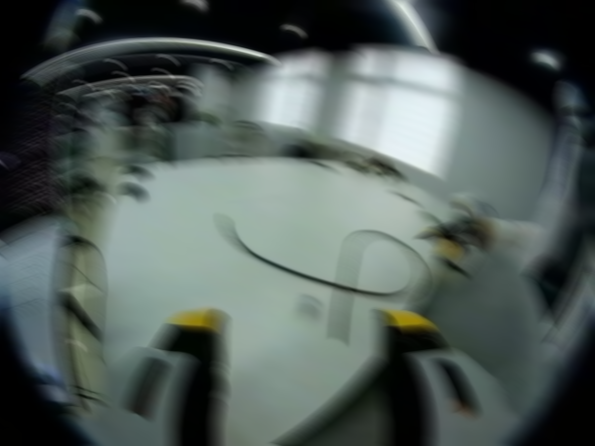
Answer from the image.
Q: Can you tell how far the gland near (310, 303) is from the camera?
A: It's 12.3 inches away.
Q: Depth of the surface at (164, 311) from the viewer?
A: About 9.3 inches.
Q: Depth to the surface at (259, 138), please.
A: The surface at (259, 138) sits about 114.6 inches away.
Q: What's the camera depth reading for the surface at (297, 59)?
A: The depth is 112.9 inches.
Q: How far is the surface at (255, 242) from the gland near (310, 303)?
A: I get 8.2 inches.
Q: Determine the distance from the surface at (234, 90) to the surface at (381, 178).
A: About 206.6 inches, straight-line.
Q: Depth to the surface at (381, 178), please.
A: Maybe 65.8 inches.
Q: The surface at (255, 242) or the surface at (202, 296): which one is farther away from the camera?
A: It would be the surface at (255, 242).
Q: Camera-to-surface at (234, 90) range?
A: Approximately 177.3 inches.
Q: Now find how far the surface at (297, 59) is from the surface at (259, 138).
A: ~77.0 inches
